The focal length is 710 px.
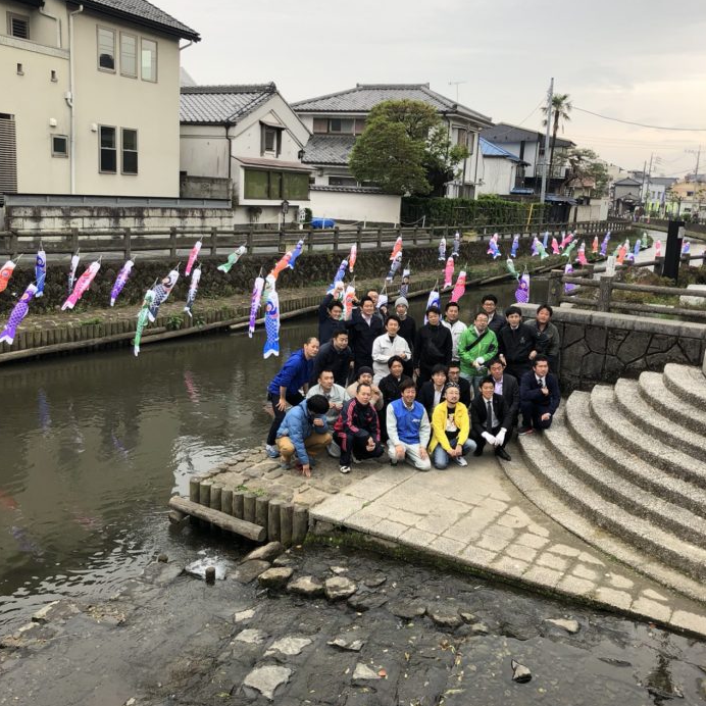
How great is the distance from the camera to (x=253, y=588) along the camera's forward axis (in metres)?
7.04

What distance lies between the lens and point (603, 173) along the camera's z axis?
7762cm

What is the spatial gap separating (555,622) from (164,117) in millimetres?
26173

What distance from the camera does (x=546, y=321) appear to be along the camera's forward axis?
34.6 feet

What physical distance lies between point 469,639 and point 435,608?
48cm

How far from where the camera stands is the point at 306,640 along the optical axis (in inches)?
237

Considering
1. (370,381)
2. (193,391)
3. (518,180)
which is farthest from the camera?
(518,180)

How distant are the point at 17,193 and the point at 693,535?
22195mm

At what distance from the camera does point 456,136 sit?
48.6 m

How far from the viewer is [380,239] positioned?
29991 millimetres

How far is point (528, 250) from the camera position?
142 feet

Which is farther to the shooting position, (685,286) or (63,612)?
(685,286)

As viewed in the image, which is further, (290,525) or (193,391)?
(193,391)

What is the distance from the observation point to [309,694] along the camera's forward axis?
5.36 metres

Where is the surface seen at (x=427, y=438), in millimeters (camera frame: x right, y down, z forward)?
(965, 1096, 9102)

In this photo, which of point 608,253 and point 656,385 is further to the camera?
point 608,253

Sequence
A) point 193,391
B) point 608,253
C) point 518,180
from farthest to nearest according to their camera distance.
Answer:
point 518,180 → point 608,253 → point 193,391

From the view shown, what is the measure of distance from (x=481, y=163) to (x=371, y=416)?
165ft

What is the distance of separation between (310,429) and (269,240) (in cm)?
1739

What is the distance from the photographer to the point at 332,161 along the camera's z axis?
149 feet

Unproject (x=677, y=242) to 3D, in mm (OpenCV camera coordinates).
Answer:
(7388, -2518, 16064)

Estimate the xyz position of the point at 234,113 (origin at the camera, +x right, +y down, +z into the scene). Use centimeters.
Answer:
(-533, -1072, 3168)

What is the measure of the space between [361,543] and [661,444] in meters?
3.80
